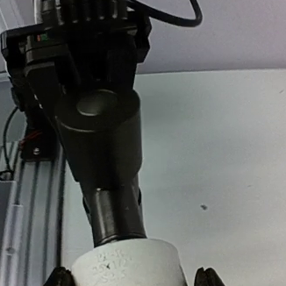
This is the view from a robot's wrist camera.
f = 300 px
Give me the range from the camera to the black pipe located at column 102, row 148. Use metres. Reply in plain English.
From the lens, the black pipe located at column 102, row 148 is about 0.099 metres away.
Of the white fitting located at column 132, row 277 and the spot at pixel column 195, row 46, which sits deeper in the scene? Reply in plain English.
Of the white fitting located at column 132, row 277 and the spot at pixel column 195, row 46, the camera is farther from the spot at pixel column 195, row 46.
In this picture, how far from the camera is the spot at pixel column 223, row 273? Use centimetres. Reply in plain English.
Along the camera's viewing axis, the spot at pixel column 223, row 273 is 42.3 centimetres out.
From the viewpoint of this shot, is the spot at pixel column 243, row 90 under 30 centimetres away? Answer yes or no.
no
